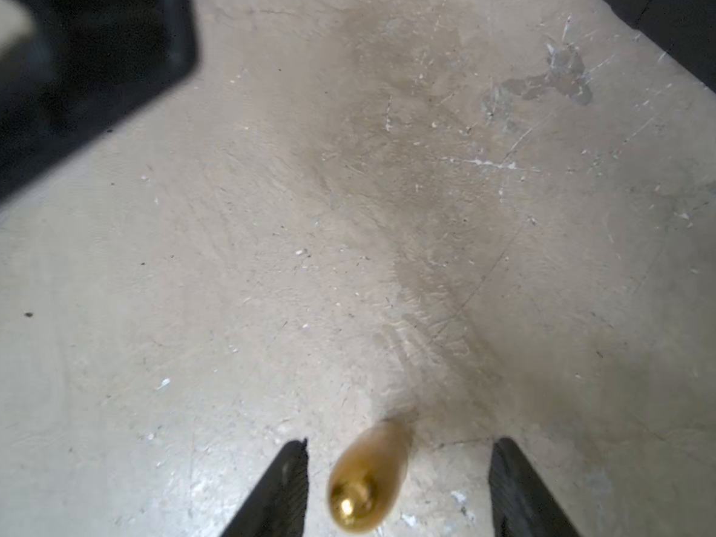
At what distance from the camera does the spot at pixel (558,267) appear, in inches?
6.7 inches
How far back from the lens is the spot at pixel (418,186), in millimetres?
190 millimetres
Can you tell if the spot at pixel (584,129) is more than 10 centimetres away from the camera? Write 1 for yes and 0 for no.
1
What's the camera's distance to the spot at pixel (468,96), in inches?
7.7 inches
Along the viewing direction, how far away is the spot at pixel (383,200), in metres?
0.192 metres
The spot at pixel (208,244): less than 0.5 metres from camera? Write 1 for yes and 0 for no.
1
